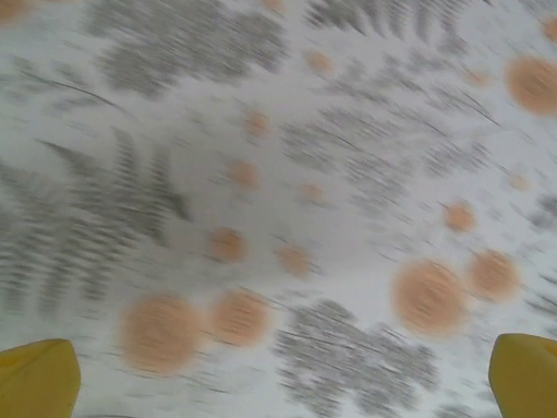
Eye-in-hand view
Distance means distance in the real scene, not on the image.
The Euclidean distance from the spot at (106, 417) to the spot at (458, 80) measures 28.9 centimeters.
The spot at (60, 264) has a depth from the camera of 22.4 centimeters.
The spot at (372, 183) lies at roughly 25.5 centimeters from the camera.
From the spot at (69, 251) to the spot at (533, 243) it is 26.6 centimeters.
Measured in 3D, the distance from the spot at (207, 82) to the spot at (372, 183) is 12.0 centimeters.
